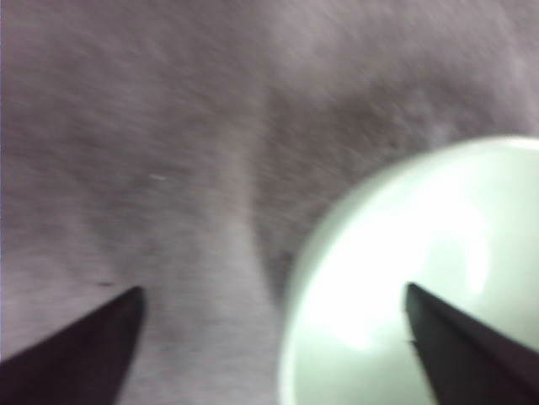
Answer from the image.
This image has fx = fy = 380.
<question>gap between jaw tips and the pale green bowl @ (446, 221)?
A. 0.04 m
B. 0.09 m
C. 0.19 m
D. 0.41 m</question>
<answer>B</answer>
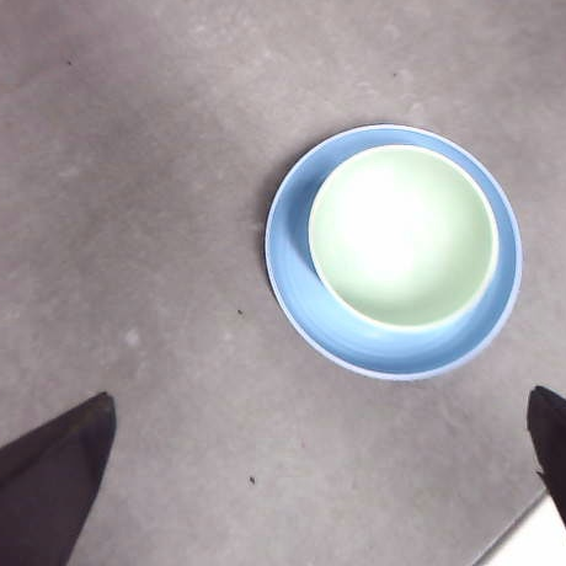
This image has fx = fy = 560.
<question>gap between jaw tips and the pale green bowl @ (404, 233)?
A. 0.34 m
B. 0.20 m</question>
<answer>A</answer>
